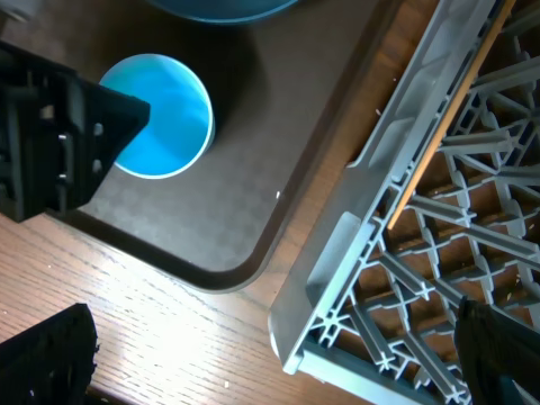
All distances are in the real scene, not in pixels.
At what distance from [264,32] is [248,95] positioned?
2.10 inches

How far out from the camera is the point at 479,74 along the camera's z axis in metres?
0.30

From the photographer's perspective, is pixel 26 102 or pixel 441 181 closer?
pixel 26 102

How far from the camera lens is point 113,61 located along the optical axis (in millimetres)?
303

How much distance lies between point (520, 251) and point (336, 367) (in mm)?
165

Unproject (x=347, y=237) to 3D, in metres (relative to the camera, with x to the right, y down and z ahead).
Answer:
(0.051, 0.023, 0.242)

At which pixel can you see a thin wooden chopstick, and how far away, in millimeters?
(442, 129), 224 millimeters

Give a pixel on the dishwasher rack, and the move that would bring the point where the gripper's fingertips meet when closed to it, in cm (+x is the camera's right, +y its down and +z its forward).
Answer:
(474,225), offset (17.0, -1.5, 20.7)

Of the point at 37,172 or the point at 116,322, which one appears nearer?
the point at 37,172

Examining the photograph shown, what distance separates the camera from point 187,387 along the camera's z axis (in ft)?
1.12

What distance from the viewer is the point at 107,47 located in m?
0.30

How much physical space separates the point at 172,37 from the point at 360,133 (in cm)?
17.7

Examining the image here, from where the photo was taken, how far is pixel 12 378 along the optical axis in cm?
6.7

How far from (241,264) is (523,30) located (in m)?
0.29

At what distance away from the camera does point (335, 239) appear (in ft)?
0.86

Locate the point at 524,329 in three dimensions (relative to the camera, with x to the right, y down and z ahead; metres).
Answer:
(0.051, 0.025, 0.072)

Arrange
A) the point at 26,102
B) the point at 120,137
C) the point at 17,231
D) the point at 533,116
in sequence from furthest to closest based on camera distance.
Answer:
the point at 17,231
the point at 533,116
the point at 120,137
the point at 26,102

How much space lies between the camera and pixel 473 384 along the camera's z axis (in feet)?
0.27

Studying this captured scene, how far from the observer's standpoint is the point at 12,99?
0.14 metres
